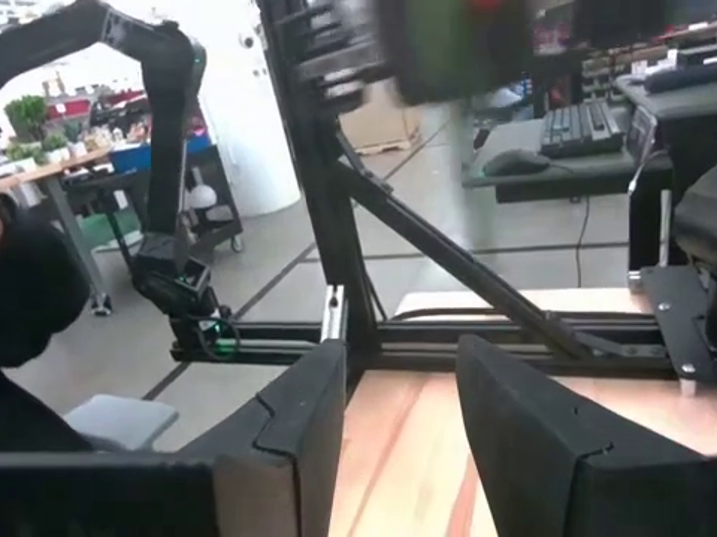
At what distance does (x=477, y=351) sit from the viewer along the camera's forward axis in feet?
0.313

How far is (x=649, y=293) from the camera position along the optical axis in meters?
0.529

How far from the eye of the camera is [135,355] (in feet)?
8.413

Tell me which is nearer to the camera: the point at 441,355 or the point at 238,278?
the point at 441,355

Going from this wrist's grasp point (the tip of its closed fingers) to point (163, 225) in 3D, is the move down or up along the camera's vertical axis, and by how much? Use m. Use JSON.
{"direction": "up", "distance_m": 0.069}

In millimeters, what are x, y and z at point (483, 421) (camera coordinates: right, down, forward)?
(23, 28, 88)

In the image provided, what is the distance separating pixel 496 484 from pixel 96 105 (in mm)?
4172

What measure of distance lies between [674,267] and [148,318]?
9.718 ft

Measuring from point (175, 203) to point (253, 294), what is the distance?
2.431 meters

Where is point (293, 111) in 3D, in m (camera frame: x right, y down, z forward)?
(-0.059, -0.142, 0.438)

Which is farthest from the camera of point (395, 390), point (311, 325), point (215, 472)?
point (311, 325)

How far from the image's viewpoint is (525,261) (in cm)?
268.7

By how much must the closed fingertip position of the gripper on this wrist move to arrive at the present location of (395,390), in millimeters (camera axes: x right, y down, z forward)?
(28, 107, 393)

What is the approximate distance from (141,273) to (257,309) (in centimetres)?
218.0

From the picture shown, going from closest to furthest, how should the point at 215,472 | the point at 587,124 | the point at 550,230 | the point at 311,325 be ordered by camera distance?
1. the point at 215,472
2. the point at 311,325
3. the point at 587,124
4. the point at 550,230

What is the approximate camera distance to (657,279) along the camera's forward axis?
0.547 meters

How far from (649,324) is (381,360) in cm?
27.7

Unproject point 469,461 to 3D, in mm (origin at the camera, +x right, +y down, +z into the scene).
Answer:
(91, 159, 397)

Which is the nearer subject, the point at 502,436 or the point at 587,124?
the point at 502,436

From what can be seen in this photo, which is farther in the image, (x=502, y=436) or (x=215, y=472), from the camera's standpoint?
(x=502, y=436)

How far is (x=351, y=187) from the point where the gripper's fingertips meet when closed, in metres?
0.365

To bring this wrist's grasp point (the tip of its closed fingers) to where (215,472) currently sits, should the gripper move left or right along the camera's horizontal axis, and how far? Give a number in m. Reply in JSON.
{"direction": "left", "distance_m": 0.020}

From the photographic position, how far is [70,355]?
2.731m

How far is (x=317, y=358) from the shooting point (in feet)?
0.302

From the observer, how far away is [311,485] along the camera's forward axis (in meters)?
0.067

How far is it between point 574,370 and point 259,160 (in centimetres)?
375.8

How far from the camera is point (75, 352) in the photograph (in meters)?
2.758
